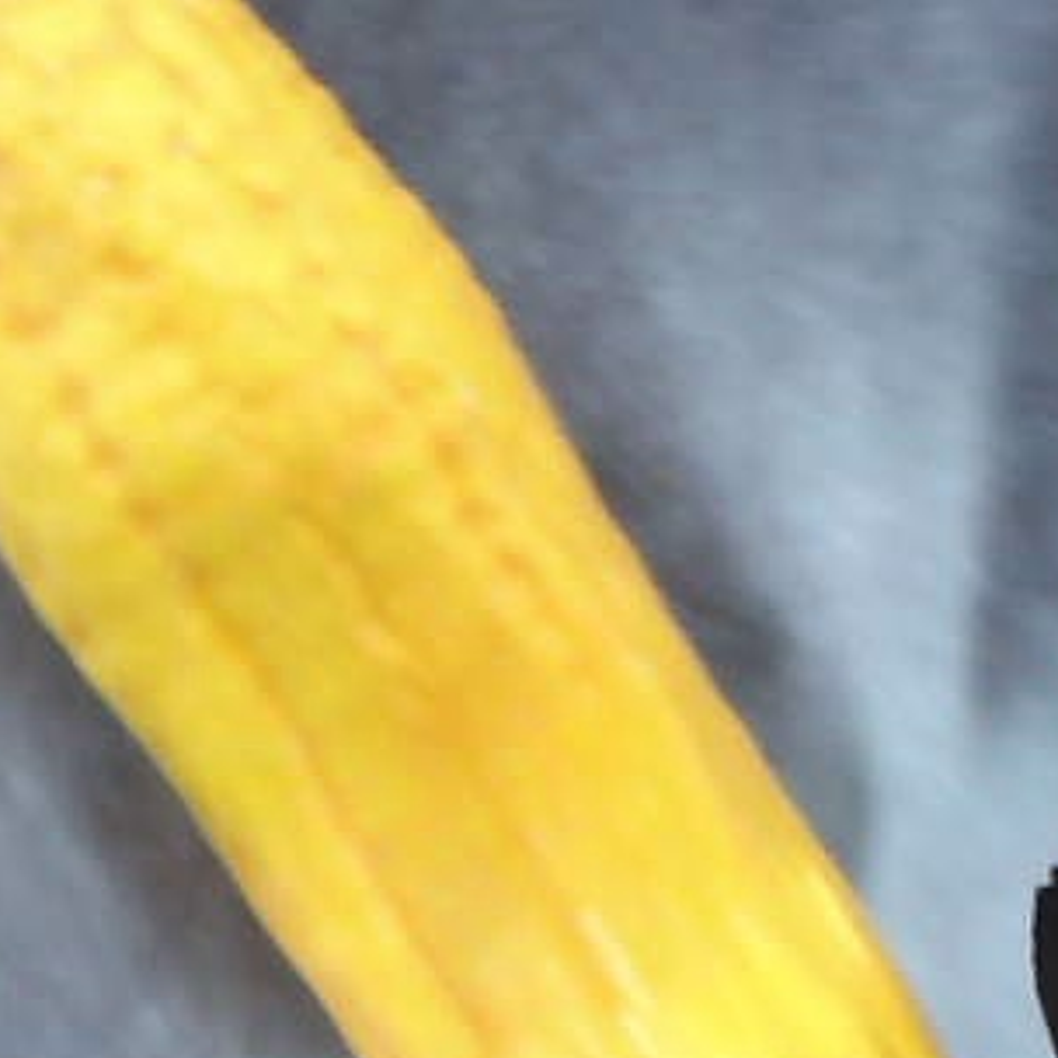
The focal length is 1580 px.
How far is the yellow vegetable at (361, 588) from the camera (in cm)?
11.4
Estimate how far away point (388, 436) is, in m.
0.11
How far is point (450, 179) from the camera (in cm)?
13.8
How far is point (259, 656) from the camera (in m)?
0.11
